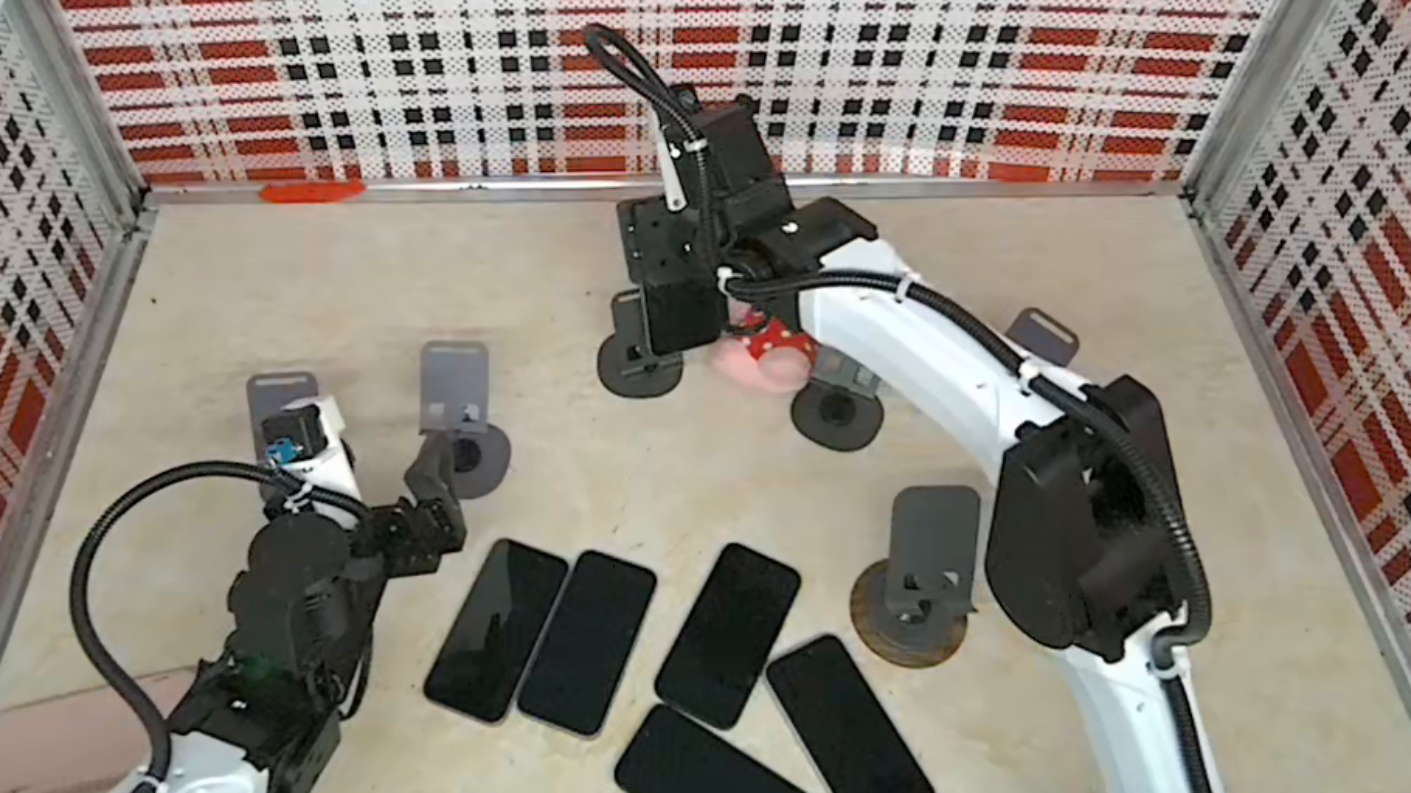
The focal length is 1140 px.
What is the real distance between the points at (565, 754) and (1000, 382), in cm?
45.7
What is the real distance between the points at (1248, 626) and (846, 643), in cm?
32.8
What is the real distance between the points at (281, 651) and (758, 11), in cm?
76.5
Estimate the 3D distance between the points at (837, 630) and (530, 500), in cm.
28.2
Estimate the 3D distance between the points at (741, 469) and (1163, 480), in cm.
46.2
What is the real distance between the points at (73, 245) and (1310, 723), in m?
1.206
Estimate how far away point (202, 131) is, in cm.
122.5
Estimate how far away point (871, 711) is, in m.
0.870
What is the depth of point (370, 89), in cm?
119.8
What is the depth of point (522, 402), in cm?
106.1
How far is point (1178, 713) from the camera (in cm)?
61.9
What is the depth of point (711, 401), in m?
1.059
